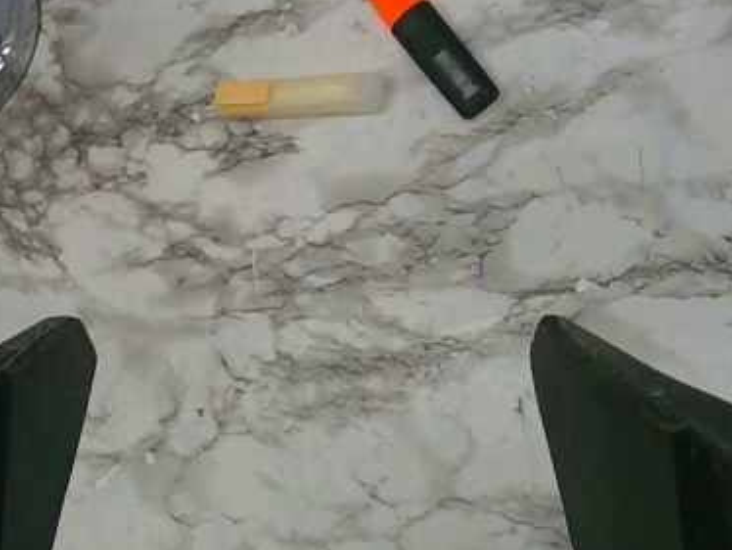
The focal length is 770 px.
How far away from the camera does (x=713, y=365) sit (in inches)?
13.48

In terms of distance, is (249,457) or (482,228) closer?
(482,228)

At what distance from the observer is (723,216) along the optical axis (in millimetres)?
351

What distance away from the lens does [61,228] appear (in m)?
0.550

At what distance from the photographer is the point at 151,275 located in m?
0.501

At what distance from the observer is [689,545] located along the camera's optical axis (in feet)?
0.280

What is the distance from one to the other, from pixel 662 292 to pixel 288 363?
0.203 metres

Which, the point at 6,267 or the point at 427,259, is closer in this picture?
the point at 427,259

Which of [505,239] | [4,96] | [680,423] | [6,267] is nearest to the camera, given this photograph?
[680,423]

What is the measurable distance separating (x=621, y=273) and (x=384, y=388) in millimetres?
134

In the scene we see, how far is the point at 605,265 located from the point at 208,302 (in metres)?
0.238

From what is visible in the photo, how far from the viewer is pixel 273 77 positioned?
1.594ft

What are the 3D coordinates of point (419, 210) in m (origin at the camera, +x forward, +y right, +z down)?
(0.421, 0.029, -0.036)

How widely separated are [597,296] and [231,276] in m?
0.218

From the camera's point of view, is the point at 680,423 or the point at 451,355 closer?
the point at 680,423

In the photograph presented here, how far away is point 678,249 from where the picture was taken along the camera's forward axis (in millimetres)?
357

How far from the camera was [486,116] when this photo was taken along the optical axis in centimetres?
41.3

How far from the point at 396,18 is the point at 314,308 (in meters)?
0.172

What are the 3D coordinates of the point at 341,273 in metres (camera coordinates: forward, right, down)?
(0.436, -0.014, -0.001)

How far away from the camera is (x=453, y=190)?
1.360ft

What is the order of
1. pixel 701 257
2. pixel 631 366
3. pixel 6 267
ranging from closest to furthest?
pixel 631 366
pixel 701 257
pixel 6 267

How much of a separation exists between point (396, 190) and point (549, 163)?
8.6cm

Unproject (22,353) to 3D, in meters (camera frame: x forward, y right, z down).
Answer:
(0.118, -0.053, 0.012)
